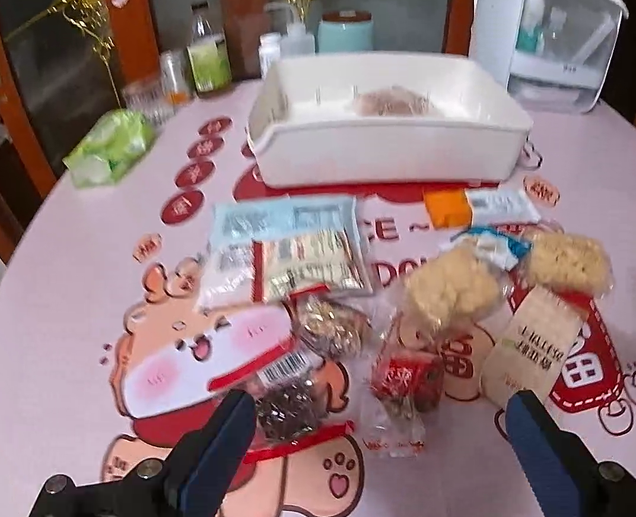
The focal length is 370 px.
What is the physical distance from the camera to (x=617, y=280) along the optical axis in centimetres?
28.6

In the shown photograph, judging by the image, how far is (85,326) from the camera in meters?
0.31

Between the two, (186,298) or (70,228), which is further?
(70,228)

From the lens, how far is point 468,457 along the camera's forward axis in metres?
0.20

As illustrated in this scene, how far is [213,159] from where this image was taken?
477mm

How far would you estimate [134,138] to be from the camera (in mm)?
506

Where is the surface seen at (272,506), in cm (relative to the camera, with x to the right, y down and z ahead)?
(-3.6, 15.8, 19.7)

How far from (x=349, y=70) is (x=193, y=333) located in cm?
44.3

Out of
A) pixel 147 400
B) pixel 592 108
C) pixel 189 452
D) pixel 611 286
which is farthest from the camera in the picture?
pixel 592 108

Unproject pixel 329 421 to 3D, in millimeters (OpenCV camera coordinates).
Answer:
(6, 111, 234)

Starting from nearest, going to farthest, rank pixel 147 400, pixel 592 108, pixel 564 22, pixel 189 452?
pixel 189 452
pixel 147 400
pixel 564 22
pixel 592 108

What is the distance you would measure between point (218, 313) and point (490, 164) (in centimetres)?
32.5

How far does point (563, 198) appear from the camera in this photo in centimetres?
37.5

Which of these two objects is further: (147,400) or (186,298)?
(186,298)

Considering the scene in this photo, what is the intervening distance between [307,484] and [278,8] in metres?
0.76

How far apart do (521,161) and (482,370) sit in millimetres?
332

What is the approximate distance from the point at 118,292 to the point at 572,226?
0.50 m

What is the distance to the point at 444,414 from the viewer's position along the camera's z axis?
0.23m

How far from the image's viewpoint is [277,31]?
637 millimetres

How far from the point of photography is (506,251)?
280 millimetres

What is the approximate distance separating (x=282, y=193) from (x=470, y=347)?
0.26 m

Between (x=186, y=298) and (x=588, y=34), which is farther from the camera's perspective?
(x=588, y=34)

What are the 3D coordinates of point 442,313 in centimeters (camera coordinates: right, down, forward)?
(9.1, 4.0, 25.5)
